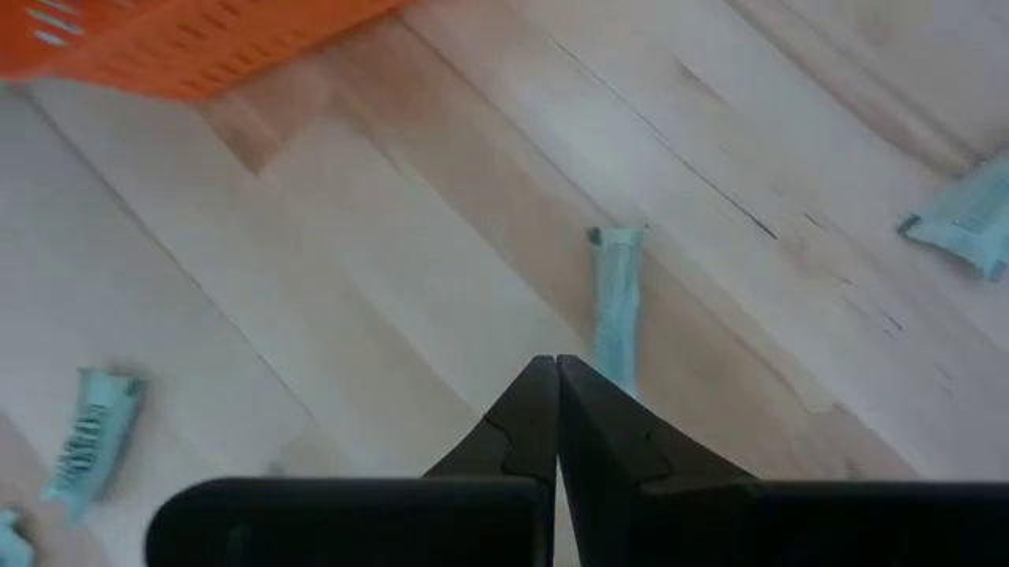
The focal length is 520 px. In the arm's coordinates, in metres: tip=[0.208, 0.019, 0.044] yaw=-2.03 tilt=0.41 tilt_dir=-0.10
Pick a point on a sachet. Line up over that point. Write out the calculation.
Sachet: pixel (614, 300)
Going straight down, the gripper lands at: (566, 347)
Gap right in the image ≈ 0.015 m
Gap up in the image ≈ 0.016 m
Image right, in the arm's axes = (cos(yaw), sin(yaw)) = (cos(-2.03), sin(-2.03)) = (-0.443, -0.896)
Image up, in the arm's axes = (-sin(yaw), cos(yaw)) = (0.896, -0.443)
Move = gap right × image right + gap up × image up = 0.015 × (-0.443, -0.896) + 0.016 × (0.896, -0.443) = (0.008, -0.021) m
New position = tip + move = (0.208, 0.019) + (0.008, -0.021) = (0.216, -0.002) m
Length of the move = √(0.008² + (-0.021)²) = 0.022 m
Already lined up (within 0.02 m)? 0.022 ≥ 0.02, so no
